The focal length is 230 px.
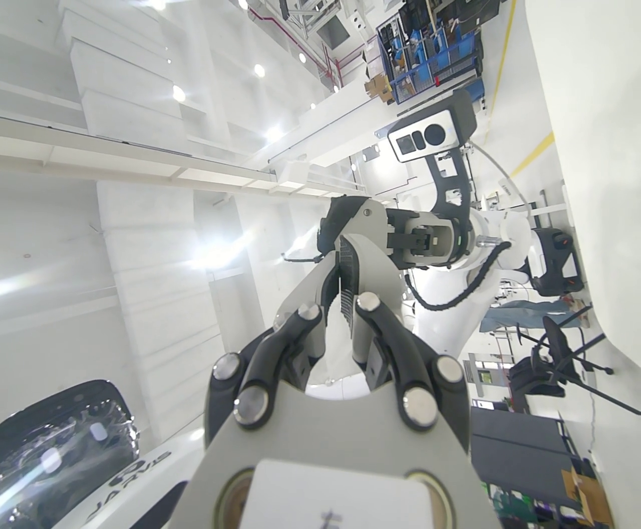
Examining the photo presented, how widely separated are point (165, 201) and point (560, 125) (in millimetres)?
5047

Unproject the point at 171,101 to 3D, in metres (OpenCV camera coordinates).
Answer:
(-2.685, -2.328, 3.569)

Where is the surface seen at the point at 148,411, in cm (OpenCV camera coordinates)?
(-310.9, 267.0, 364.4)

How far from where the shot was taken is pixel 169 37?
3.615 m

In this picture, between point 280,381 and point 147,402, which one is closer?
point 280,381

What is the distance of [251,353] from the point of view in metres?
0.078

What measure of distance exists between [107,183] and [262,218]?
249.9 cm

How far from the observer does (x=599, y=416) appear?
91.86 inches

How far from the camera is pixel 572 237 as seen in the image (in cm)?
210.3

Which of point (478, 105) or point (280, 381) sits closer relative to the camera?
point (280, 381)

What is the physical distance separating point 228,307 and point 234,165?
9.557ft

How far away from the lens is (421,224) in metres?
0.213

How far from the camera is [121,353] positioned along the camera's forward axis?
3.428 metres

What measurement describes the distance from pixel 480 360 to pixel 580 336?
8.835 ft

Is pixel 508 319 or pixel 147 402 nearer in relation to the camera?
pixel 508 319

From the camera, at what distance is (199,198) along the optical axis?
4442mm

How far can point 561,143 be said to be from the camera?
0.348m

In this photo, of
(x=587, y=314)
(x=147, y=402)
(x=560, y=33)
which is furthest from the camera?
(x=147, y=402)

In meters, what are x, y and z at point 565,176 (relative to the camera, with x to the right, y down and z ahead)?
(0.362, -0.114, 0.358)

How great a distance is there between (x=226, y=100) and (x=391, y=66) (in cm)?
326.6

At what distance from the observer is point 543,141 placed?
88.71 inches

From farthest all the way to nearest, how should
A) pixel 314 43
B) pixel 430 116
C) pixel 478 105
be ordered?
pixel 314 43 → pixel 478 105 → pixel 430 116

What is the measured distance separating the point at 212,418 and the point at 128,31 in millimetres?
5175
